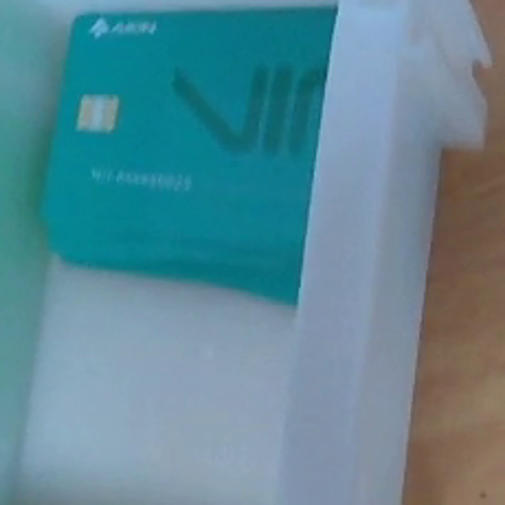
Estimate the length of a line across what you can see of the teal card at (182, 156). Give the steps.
Real span ≈ 6.3 cm
Endpoints: (166, 278), (203, 12)
Apparent span = √((203 − 166)² + (278 − 12)²) = 269 px
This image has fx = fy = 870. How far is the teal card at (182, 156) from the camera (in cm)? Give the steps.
Distance = focal length × real span / apparent span = 870 × 6.3 / 269 = 20.4 cm
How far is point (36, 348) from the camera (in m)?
0.219
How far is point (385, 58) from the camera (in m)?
0.120
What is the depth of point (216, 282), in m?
0.204
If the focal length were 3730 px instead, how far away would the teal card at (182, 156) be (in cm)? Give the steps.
Distance = focal length × real span / apparent span = 3730 × 6.3 / 269 = 87.4 cm
